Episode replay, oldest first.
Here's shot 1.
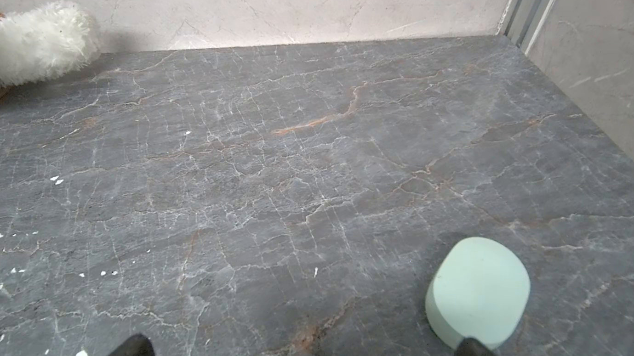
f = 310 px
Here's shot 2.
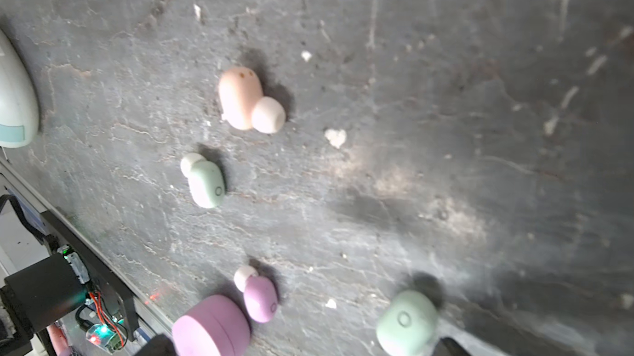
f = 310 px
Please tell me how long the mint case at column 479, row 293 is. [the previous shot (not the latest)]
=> The real-world length of the mint case at column 479, row 293 comes to approximately 2.4 inches.
